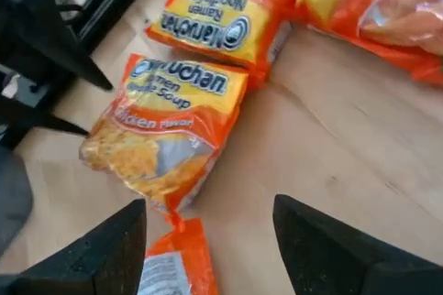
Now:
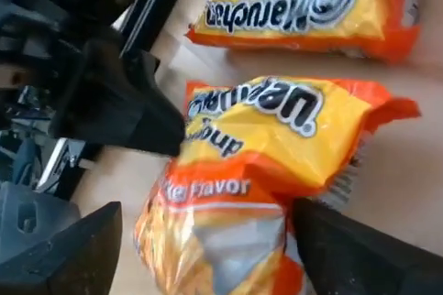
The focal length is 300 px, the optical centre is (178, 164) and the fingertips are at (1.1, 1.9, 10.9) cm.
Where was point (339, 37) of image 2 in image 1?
[235, 57]
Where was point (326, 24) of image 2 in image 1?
[230, 48]
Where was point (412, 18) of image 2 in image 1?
[273, 57]
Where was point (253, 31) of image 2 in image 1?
[191, 41]
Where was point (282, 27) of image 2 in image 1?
[208, 44]
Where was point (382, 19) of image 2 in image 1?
[256, 54]
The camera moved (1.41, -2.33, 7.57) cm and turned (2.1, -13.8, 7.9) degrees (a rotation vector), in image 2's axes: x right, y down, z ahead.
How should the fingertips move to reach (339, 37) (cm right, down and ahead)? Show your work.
Same point in image 1: (235, 57)
Lens distortion: small
Without the rotation = (235, 57) rotated by (-2.1, 13.8, -7.9) degrees = (297, 50)
Shift in x = 297 − 339 = -42 px
Pixels from centre = 297 − 178 = 119 px
Depth = (focal length × move right − pixels from centre × move ahead) / shift = (300 × 1.41 − 119 × 7.57) / (-42) = (423 − 900.83) / (-42) = -477.83 / (-42) = 11.4 cm
Right of the camera = (x − centre x) × depth / focal length = (339 − 178) × 11.4 / 300 = 6.1 cm
Down from the camera = (y − centre y) × depth / focal length = (37 − 164) × 11.4 / 300 = -4.8 cm
From the fingertips = (right, down, depth) − fingertips = (6.1, -4.8, 11.4) − (1.1, 1.9, 10.9) = (5.0, -6.7, 0.5) cm
Between the fingers? no
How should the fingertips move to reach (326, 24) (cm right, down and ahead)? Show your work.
Same point in image 1: (230, 48)
Lens distortion: small
Without the rotation = (230, 48) rotated by (-2.1, 13.8, -7.9) degrees = (290, 42)
Shift in x = 290 − 326 = -36 px
Pixels from centre = 290 − 178 = 112 px
Depth = (focal length × move right − pixels from centre × move ahead) / shift = (300 × 1.41 − 112 × 7.57) / (-36) = (423 − 847.84) / (-36) = -424.84 / (-36) = 11.8 cm
Right of the camera = (x − centre x) × depth / focal length = (326 − 178) × 11.8 / 300 = 5.8 cm
Down from the camera = (y − centre y) × depth / focal length = (24 − 164) × 11.8 / 300 = -5.5 cm
From the fingertips = (right, down, depth) − fingertips = (5.8, -5.5, 11.8) − (1.1, 1.9, 10.9) = (4.7, -7.4, 0.9) cm
Between the fingers? no
